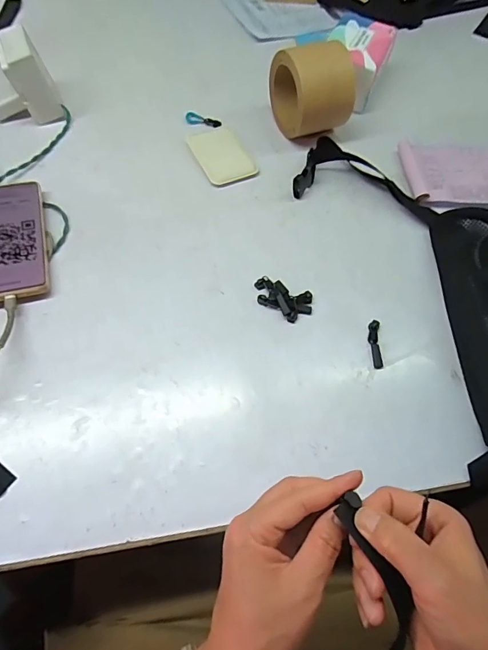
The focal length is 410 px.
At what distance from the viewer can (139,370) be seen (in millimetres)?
412

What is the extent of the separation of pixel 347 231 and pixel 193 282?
19.9 centimetres

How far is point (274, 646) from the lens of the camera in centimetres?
23.9

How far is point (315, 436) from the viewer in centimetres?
38.8

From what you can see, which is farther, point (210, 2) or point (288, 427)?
point (210, 2)

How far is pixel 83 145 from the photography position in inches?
22.07

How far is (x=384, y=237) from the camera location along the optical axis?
50.1cm

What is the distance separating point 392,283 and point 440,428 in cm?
16.5

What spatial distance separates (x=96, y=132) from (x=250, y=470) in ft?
1.62

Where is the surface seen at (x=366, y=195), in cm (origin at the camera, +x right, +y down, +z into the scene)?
(15.8, -16.7, 53.6)

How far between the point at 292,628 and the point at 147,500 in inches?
6.40

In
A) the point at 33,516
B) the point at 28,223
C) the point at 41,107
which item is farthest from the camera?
the point at 41,107

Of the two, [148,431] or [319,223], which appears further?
[319,223]

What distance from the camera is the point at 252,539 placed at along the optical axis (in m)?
0.26

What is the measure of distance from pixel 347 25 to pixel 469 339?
19.46 inches

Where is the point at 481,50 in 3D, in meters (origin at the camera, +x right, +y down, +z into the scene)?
(0.410, -0.474, 0.717)

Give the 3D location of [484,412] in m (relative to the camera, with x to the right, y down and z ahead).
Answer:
(0.223, 0.081, 0.384)

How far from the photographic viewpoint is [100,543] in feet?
1.11

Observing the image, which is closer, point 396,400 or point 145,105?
point 396,400

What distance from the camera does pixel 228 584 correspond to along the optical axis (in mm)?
261

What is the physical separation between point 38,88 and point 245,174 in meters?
0.29

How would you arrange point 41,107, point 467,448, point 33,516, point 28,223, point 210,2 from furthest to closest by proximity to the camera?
point 210,2 > point 41,107 > point 28,223 > point 467,448 > point 33,516

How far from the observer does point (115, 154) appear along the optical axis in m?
0.55
